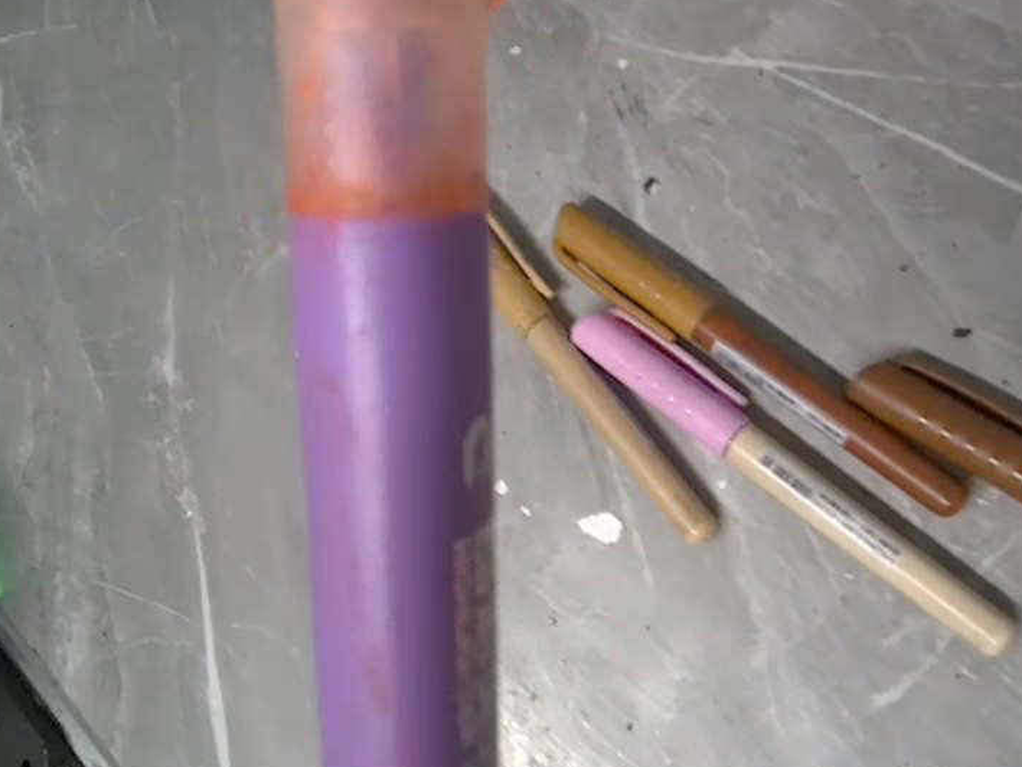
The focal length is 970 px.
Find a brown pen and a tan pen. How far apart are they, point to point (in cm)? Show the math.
Brown pen: at (596, 245), depth ~ 29.4 cm
Tan pen: at (528, 312), depth ~ 30.5 cm
Offset in the image plane ~ 2.6 cm
Depth offset = 30.5 - 29.4 = 1.1 cm
Total distance = sqrt(offset in the image plane**2 + depth offset**2) = sqrt(2.6**2 + 1.1**2) = 2.8 cm
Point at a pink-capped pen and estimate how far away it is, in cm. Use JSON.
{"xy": [643, 365], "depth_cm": 28.4}
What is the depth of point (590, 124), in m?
0.31
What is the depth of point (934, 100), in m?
0.26
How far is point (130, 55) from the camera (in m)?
0.43
